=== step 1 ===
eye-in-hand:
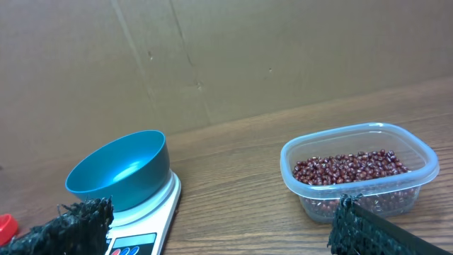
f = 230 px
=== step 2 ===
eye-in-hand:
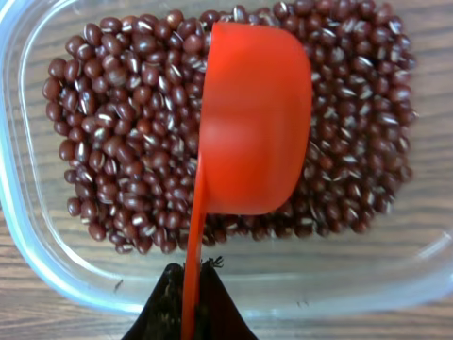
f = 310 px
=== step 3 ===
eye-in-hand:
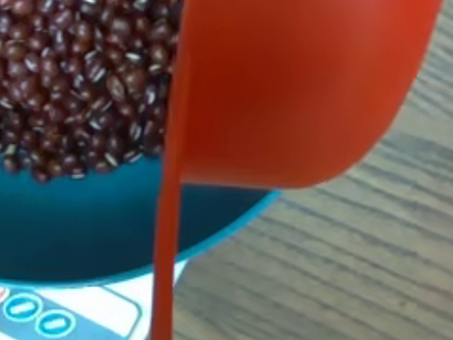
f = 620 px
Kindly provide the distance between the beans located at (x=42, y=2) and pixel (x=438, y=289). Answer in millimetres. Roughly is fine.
about 194 millimeters
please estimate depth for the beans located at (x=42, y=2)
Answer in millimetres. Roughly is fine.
about 185 millimeters
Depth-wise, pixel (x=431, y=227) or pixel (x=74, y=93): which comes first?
pixel (x=74, y=93)
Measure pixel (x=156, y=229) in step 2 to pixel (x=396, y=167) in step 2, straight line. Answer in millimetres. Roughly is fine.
about 102 millimeters
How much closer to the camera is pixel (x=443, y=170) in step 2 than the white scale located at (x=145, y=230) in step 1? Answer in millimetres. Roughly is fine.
165 millimeters
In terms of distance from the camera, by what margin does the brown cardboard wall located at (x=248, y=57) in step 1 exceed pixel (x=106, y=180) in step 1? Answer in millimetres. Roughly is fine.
about 142 millimeters
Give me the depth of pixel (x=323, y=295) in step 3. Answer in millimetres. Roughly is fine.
about 263 millimeters
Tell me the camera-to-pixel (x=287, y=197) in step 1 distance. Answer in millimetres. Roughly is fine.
about 337 millimeters
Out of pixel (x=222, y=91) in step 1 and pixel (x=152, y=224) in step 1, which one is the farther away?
pixel (x=222, y=91) in step 1
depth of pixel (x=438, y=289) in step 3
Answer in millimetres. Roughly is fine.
about 266 millimeters
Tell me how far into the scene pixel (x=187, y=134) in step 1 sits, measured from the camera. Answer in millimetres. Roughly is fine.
about 646 millimeters
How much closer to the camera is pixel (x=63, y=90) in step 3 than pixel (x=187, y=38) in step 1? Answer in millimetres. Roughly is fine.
376 millimeters
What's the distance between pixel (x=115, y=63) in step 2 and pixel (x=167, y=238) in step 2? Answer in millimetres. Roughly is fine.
about 77 millimeters
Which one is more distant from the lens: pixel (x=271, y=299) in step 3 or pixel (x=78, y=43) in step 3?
pixel (x=271, y=299) in step 3
